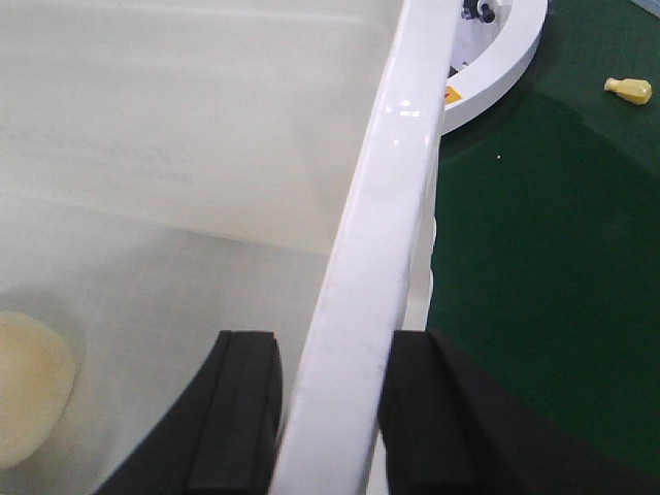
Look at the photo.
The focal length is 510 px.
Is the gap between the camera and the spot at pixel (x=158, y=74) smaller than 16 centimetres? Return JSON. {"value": false}
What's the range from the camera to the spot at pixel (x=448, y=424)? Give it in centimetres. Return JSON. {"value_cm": 8.3}
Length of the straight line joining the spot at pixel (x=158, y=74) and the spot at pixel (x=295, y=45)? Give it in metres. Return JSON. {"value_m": 0.071}
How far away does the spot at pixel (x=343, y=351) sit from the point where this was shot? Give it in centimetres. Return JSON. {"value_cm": 10.0}
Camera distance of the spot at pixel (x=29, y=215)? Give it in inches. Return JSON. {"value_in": 15.3}
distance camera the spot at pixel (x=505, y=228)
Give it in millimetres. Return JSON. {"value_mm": 483}
